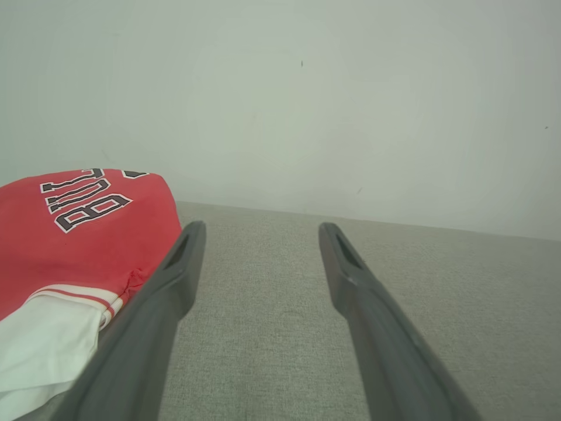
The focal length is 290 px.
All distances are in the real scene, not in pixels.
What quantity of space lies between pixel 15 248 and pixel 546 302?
0.56m

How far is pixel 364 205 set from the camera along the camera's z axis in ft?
2.32

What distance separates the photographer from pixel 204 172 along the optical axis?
0.64 meters

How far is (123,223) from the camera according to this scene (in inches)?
10.10

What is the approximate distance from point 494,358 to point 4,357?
1.287 feet

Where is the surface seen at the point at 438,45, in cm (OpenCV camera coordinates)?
(31.2, -32.6, 57.3)

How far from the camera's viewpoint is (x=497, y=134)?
664 mm

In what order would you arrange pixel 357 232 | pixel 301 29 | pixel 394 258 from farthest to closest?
pixel 301 29
pixel 357 232
pixel 394 258

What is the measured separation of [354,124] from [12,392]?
0.64 m

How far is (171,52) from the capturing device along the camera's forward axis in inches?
20.90

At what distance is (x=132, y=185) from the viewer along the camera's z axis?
10.90 inches

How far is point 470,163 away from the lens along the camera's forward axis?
687mm

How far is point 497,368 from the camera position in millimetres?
260

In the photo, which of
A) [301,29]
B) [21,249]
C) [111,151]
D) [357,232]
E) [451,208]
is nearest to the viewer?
[21,249]

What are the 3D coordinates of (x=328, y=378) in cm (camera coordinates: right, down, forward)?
(3.6, 13.0, 22.7)

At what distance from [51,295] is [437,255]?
45.5cm

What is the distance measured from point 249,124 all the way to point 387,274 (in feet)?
1.34

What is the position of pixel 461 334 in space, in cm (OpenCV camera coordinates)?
(17.1, 11.8, 28.7)

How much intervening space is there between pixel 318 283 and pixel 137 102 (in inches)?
20.42

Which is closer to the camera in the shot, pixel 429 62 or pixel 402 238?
pixel 402 238

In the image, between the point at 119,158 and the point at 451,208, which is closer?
the point at 119,158

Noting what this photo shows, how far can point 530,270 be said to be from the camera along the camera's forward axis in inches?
16.73

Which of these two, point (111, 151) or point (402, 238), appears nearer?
point (402, 238)
